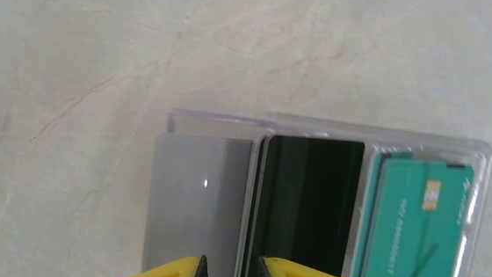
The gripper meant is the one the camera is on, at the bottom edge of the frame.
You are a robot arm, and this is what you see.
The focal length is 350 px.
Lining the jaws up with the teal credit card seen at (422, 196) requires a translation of 0.068 meters right and 0.002 meters up.
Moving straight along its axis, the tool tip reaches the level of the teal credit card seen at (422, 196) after 0.034 meters.
